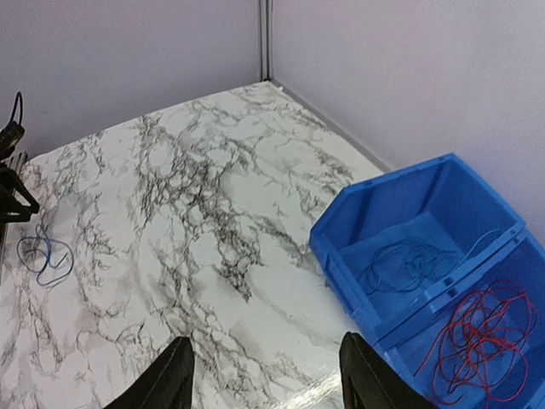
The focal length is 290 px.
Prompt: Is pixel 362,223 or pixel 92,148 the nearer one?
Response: pixel 362,223

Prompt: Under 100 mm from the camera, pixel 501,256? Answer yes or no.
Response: no

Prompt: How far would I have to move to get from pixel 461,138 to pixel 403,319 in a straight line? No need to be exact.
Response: approximately 284 mm

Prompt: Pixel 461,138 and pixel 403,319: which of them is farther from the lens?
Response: pixel 461,138

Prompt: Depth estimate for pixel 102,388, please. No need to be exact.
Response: approximately 258 mm

